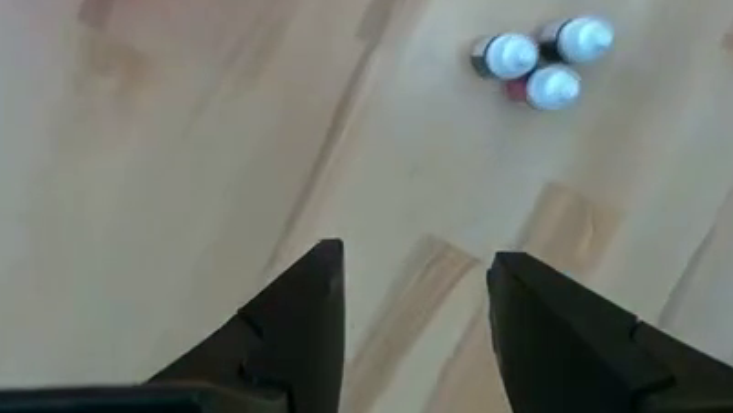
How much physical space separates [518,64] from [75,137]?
0.19 meters

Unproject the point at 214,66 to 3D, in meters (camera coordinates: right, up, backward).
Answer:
(-0.066, 0.061, -0.255)

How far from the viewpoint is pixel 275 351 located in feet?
0.22

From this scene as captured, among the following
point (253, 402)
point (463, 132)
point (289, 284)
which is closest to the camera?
point (253, 402)

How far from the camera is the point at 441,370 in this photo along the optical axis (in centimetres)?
29.6

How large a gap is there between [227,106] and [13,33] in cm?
9.4

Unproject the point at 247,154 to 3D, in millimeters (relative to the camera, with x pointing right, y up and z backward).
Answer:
(-53, 24, -265)

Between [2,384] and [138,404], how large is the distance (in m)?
0.30

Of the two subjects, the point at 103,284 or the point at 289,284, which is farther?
the point at 103,284

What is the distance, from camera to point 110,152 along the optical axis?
0.855 ft

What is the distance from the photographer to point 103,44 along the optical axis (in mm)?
250

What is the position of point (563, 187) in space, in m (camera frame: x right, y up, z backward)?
(0.093, 0.009, -0.279)

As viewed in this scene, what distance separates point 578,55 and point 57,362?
269 millimetres

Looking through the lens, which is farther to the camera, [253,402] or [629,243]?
[629,243]

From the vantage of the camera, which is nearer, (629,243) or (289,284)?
(289,284)

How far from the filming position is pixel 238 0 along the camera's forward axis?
25.0cm

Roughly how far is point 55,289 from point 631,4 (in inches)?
11.55

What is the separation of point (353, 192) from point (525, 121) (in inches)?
3.38

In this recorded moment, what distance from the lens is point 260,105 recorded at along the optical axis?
261 millimetres

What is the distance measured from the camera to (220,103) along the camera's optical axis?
259 millimetres

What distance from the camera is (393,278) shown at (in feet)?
0.93

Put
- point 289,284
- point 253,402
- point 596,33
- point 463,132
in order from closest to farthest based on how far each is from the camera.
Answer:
point 253,402 < point 289,284 < point 596,33 < point 463,132

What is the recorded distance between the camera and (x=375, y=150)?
10.59 inches
